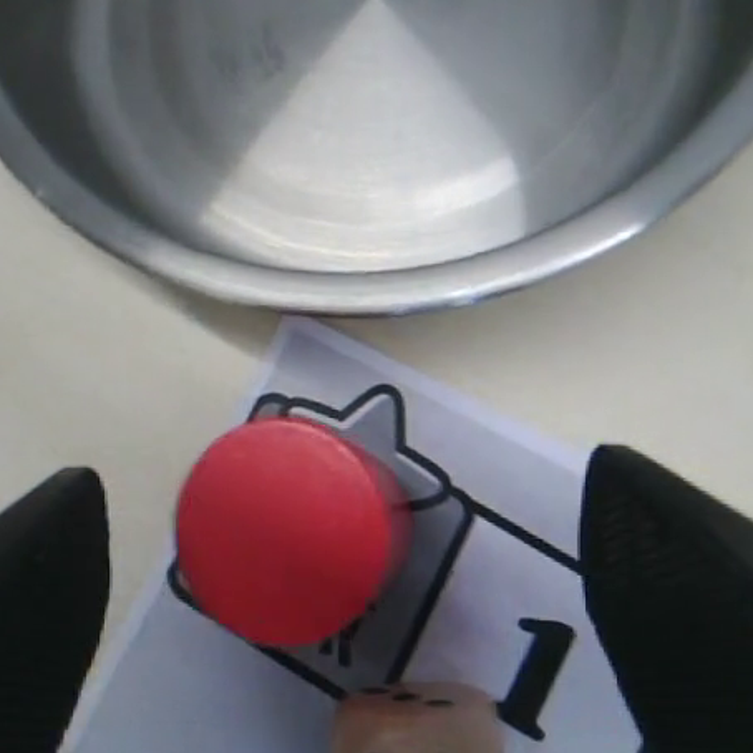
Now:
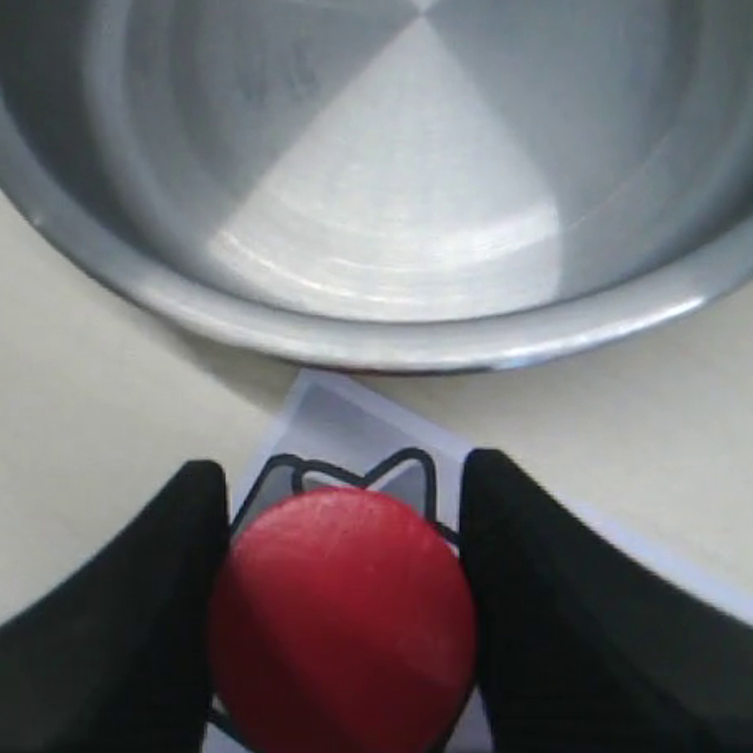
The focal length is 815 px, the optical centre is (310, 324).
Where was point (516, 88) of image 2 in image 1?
[468, 55]
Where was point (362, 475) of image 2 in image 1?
[339, 409]
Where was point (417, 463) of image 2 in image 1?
[387, 397]
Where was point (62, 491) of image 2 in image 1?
[76, 438]
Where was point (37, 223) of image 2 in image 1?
[40, 195]
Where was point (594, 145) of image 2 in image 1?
[540, 103]
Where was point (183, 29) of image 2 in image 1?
[162, 13]
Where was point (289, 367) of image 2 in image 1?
[272, 315]
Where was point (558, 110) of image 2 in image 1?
[506, 73]
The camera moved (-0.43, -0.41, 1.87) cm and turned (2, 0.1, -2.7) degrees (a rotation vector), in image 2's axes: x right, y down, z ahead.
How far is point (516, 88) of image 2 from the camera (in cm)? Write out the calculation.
Match in image 1: (468, 55)
Lens distortion: small
Without the rotation = (468, 55) rotated by (-2, -0.1, 2.7) degrees = (477, 94)
Parallax in x = 477 - 516 = -39 px
Pixels from centre = 477 - 310 = 167 px
Depth = (focal length * move right - pixels from centre * move ahead) / parallax = (815 * (-0.43) - 167 * 1.87) / (-39) = (-350.45 - 312.29) / (-39) = -662.74 / (-39) = 17.0 cm
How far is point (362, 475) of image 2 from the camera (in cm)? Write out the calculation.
Match in image 1: (339, 409)
Lens distortion: small
Without the rotation = (339, 409) rotated by (-2, -0.1, 2.7) degrees = (333, 439)
Parallax in y = 439 - 475 = -36 px
Pixels from centre = 439 - 324 = 115 px
Depth = (focal length * move down - pixels from centre * move ahead) / parallax = (815 * (-0.41) - 115 * 1.87) / (-36) = (-334.15 - 215.05) / (-36) = -549.2 / (-36) = 15.3 cm
